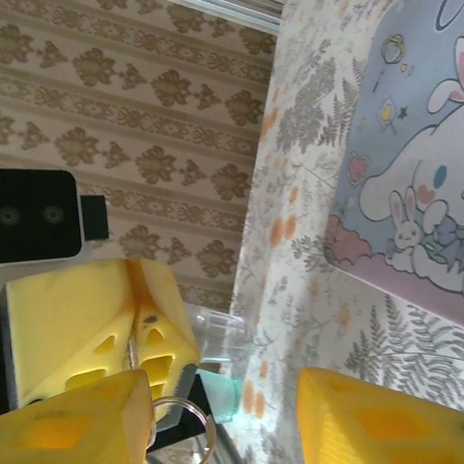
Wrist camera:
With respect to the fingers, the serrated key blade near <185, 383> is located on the left.
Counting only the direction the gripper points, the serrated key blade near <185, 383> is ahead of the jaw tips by 23 mm.
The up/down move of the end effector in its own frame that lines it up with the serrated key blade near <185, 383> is 21 mm down.
